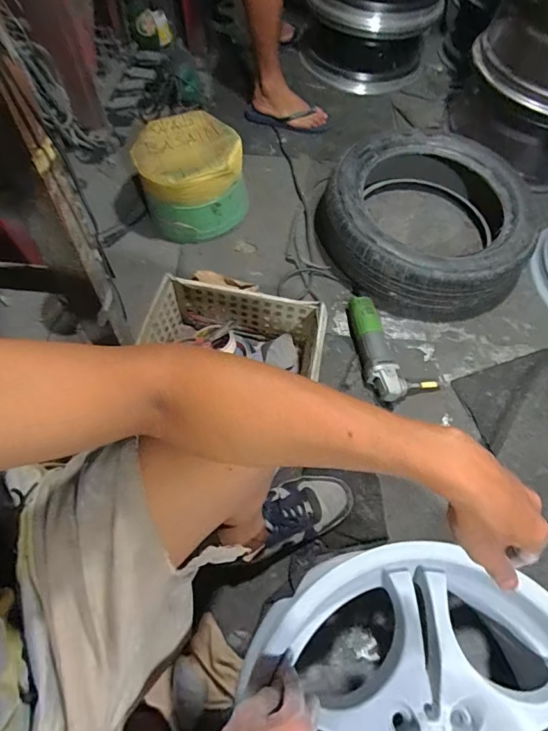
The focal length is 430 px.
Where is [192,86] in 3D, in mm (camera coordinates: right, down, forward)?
(-266, -917, 1344)

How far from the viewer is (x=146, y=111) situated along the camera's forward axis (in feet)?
4.398

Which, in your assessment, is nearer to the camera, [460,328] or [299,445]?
[299,445]

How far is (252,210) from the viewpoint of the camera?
3.471 ft

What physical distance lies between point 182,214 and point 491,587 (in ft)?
3.007

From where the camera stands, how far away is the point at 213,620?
707 millimetres

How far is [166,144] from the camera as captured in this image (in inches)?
38.31

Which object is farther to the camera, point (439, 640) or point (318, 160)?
point (318, 160)

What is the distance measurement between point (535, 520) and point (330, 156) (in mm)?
1191

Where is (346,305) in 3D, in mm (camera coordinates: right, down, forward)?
(171, -143, 986)

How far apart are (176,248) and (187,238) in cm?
4.6

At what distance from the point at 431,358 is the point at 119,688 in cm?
77.3

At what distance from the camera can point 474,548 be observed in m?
0.320

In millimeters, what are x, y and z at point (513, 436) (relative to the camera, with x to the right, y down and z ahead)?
(491, 141, 873)

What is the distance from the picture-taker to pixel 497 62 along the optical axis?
1046mm

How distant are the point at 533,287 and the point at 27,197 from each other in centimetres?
108.6

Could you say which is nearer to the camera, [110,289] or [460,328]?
[110,289]

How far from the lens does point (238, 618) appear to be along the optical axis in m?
0.725

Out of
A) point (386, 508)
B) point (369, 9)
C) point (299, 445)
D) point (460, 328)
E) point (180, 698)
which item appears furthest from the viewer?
point (369, 9)

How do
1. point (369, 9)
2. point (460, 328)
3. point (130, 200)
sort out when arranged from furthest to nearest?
point (369, 9) > point (130, 200) > point (460, 328)

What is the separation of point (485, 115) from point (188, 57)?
1040 mm

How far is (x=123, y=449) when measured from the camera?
1.262ft

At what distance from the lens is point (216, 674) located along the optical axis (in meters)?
0.685
